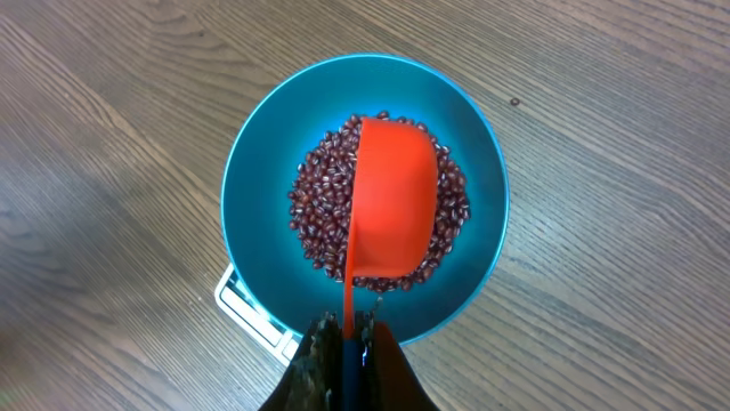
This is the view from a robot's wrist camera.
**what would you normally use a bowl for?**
it's normally used to hold or mix food.

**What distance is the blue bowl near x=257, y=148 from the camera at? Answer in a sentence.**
The camera is 24.1cm from the blue bowl near x=257, y=148.

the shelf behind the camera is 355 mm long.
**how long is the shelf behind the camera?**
355 mm

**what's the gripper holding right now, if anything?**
a red scoop

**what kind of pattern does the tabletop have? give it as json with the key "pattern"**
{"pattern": "wood grain"}

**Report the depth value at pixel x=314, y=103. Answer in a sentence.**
The camera is 24.7cm from pixel x=314, y=103.

